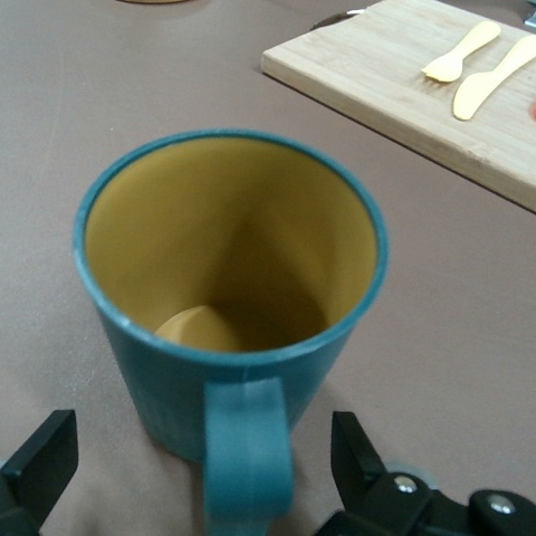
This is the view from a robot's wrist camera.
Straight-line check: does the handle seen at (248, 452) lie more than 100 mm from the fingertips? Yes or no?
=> no
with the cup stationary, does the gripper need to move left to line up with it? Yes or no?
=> no
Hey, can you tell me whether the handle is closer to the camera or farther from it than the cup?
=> closer
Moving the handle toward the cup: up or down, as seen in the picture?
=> up
